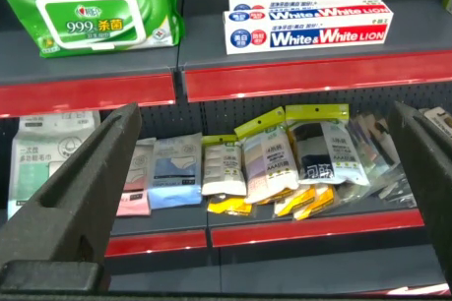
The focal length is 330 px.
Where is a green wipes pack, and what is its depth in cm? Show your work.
Position in the image: (92, 7)
Endpoints: (15, 12), (175, 0)
Size in the image = √((175 − 15)² + (12 − 0)²) = 160 px
True size ≈ 19.0 cm
Distance from the camera = focal length × true size / size in the image = 330 × 19.0 / 160 = 39.2 cm
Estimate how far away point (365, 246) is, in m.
1.045
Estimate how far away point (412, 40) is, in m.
0.435
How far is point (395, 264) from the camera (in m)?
1.015
